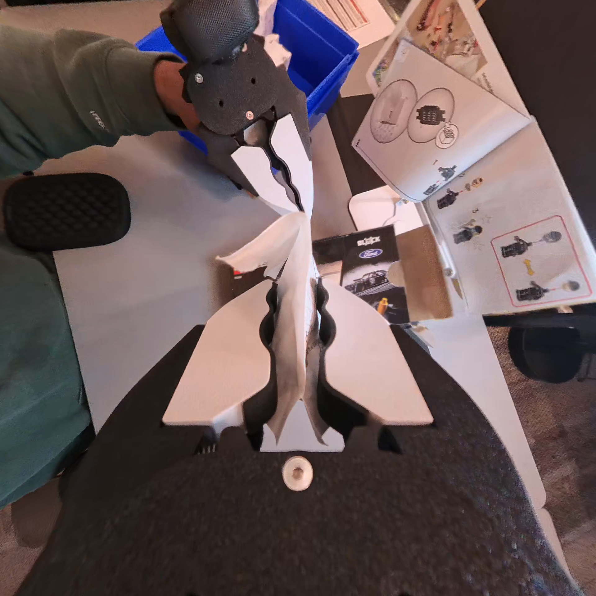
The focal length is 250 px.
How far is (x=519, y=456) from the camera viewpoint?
0.514 metres

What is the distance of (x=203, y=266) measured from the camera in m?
0.461

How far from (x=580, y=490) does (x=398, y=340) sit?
6.922 feet

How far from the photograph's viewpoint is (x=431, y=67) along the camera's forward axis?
29.2cm

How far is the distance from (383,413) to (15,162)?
44.8 cm

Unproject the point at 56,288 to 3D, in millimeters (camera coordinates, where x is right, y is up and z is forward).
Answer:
(-401, 15, 414)

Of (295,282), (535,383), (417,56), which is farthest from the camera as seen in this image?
(535,383)

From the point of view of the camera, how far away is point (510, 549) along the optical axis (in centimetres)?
4.1

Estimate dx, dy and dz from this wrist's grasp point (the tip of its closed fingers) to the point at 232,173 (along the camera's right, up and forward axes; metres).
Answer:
(-0.059, 0.103, 0.080)

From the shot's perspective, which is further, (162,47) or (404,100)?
(162,47)

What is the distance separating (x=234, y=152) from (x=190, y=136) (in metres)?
0.277

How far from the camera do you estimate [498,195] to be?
0.281 meters

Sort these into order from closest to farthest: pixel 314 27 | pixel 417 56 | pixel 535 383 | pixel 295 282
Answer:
pixel 295 282, pixel 417 56, pixel 314 27, pixel 535 383

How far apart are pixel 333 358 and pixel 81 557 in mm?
65

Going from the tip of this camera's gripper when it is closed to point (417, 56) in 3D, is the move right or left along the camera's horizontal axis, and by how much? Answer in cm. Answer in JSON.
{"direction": "right", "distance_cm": 14.3}

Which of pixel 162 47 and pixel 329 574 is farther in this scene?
pixel 162 47

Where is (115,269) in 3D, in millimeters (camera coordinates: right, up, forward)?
(-318, 49, 437)

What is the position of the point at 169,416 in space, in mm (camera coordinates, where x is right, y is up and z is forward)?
(-33, -30, 64)

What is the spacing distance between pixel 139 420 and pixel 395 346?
78 millimetres

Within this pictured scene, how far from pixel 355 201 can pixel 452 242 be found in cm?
23.8

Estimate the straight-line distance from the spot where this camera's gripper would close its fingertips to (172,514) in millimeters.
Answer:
113

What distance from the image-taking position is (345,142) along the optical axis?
537 millimetres

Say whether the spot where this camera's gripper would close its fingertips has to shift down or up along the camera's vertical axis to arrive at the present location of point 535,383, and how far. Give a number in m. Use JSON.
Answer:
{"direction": "down", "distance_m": 0.462}

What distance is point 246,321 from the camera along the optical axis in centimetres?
9.7

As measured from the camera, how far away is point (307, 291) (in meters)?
0.109

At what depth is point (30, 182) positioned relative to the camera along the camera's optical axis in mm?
414

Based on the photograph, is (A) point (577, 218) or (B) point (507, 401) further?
(B) point (507, 401)
